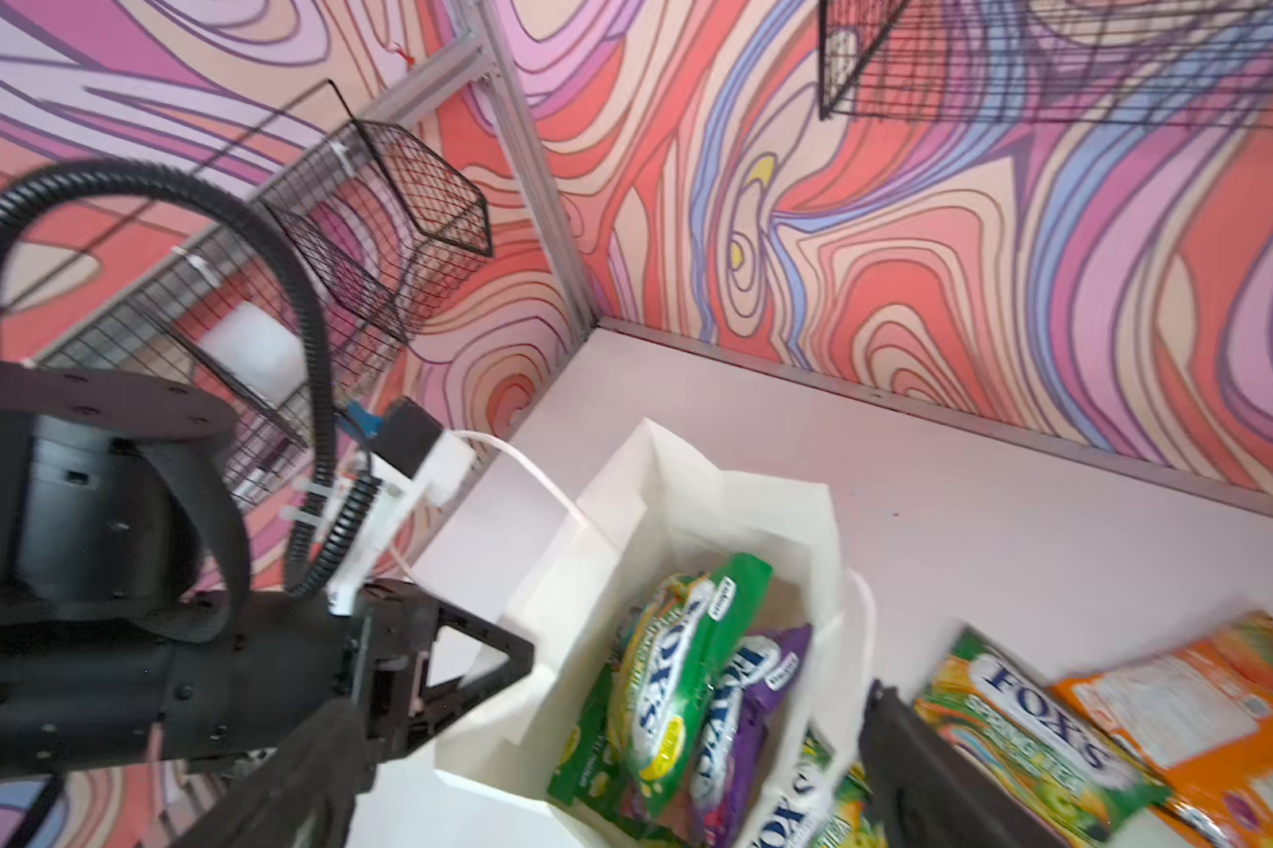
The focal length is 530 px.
To reach the Spring Tea packet at pixel (990, 711), does the purple packet at pixel (757, 677) need to go left or right, judging by the image? -> right
To get to the purple packet at pixel (757, 677), what vertical direction in the photo does the white paper bag at pixel (667, 516) need to move in? -> down
Considering only the vertical axis of the image, is the Spring Tea packet at pixel (990, 711) down or up from the white paper bag at pixel (667, 516)? -> down
Which direction, right or left, gets the white paper bag at pixel (667, 516) over to the Spring Tea packet at pixel (990, 711)? -> right
